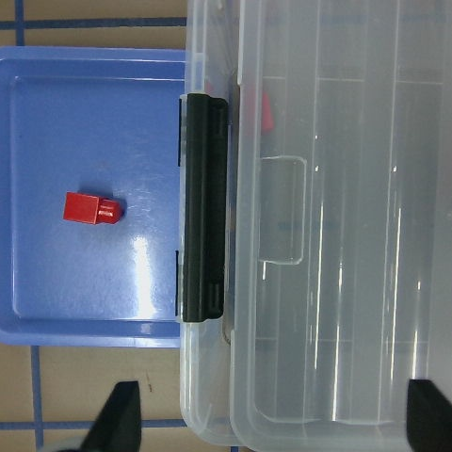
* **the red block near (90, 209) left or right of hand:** left
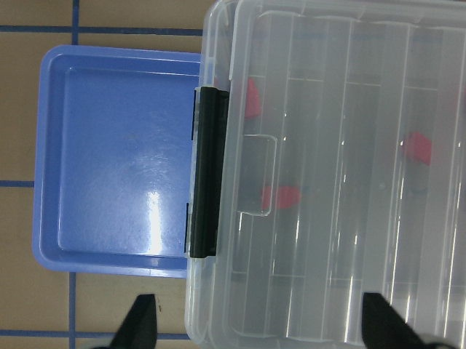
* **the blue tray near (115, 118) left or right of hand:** left
